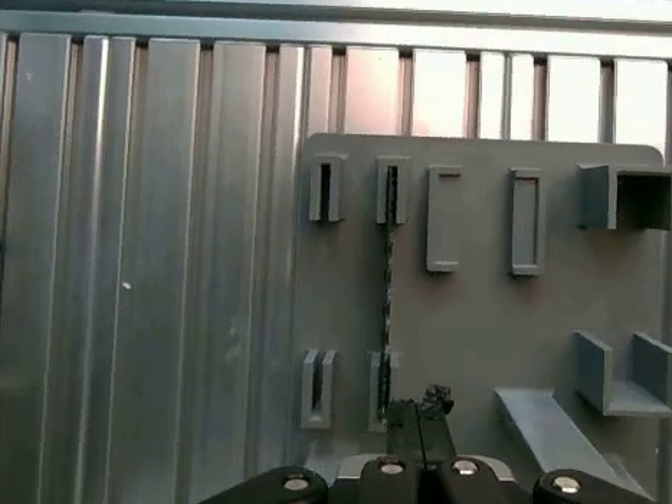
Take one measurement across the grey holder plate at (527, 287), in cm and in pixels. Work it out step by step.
Real size ≈ 20.9 cm
Edges: (296, 304), (660, 317)
Size in pixels = √((660 − 296)² + (317 − 304)²) = 364 px
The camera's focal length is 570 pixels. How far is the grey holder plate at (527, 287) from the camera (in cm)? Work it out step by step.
Depth = focal length × real size / size in pixels = 570 × 20.9 / 364 = 32.7 cm
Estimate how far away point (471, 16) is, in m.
0.34
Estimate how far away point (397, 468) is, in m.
0.12
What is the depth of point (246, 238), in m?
0.34
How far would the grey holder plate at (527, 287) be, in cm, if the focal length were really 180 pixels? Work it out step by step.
Depth = focal length × real size / size in pixels = 180 × 20.9 / 364 = 10.3 cm
